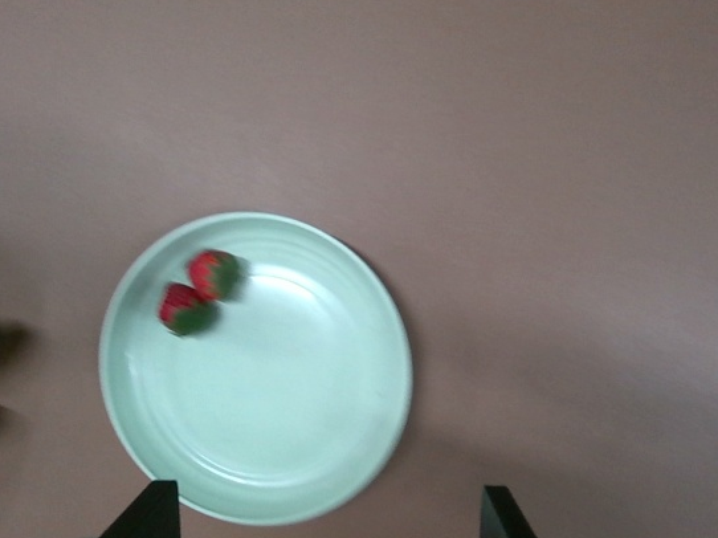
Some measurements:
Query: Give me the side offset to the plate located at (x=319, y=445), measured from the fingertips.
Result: Left by 1.9cm
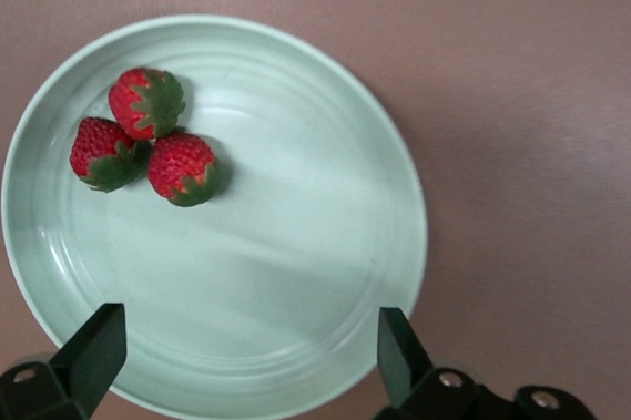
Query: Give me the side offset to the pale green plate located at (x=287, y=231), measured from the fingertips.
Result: Right by 1.4cm
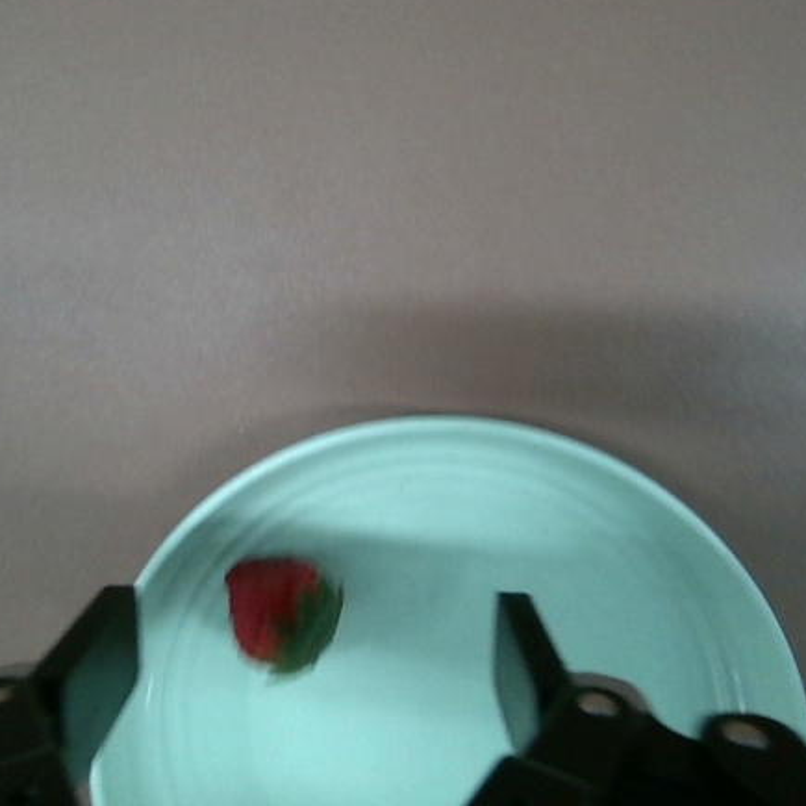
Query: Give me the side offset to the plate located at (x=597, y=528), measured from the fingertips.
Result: Right by 7.8cm
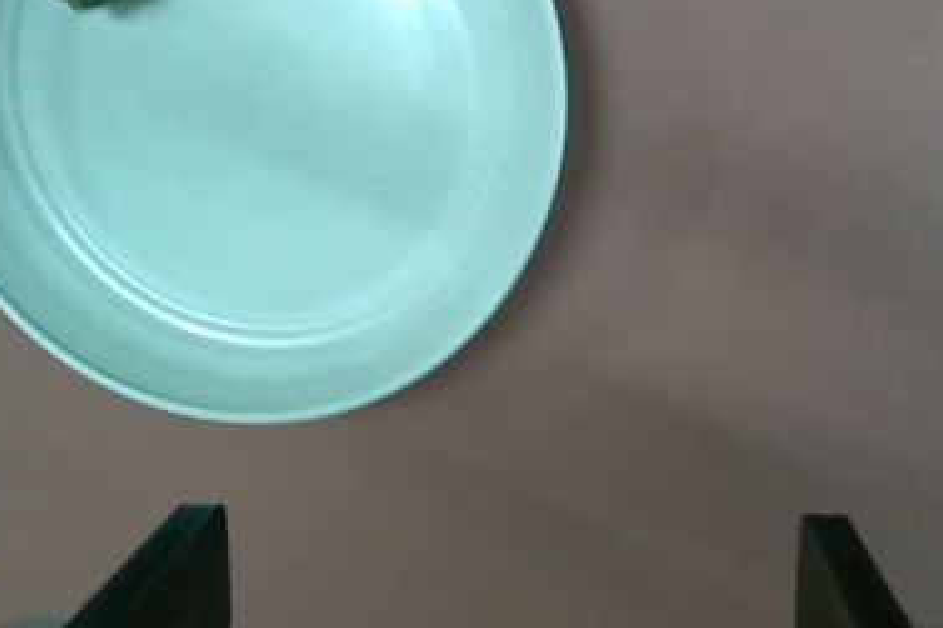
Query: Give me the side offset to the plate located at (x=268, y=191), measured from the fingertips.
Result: Left by 8.6cm
